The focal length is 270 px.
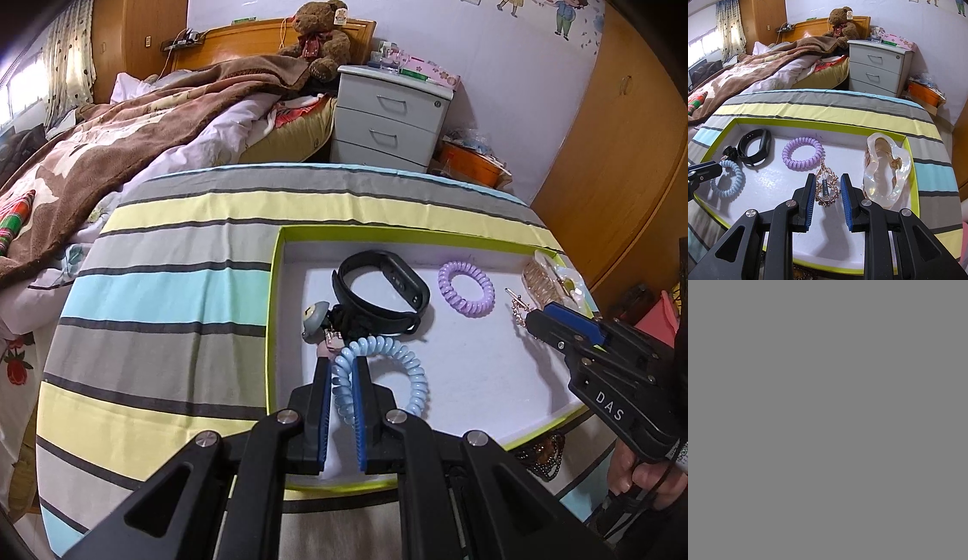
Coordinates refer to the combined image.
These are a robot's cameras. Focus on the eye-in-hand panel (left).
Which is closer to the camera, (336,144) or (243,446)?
(243,446)

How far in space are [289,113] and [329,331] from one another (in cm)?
85.7

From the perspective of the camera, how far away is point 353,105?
767mm

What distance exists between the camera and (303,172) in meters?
0.272

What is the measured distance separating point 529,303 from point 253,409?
0.241 meters

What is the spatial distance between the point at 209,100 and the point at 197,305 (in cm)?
76.8

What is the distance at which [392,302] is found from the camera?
17.9 cm

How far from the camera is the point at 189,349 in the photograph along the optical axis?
141 millimetres

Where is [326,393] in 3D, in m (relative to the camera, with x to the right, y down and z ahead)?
(-0.005, 0.036, 0.094)

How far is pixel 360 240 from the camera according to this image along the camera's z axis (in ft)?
0.598

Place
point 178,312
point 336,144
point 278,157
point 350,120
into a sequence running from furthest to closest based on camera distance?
point 336,144
point 350,120
point 278,157
point 178,312

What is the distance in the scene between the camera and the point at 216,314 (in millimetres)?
157

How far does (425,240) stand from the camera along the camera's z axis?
0.189 meters

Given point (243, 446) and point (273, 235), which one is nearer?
point (243, 446)

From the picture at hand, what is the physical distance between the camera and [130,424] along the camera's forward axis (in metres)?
0.105

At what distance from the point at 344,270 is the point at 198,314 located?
102 mm

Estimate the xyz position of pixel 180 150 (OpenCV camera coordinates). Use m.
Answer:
(-0.314, -0.287, 0.394)
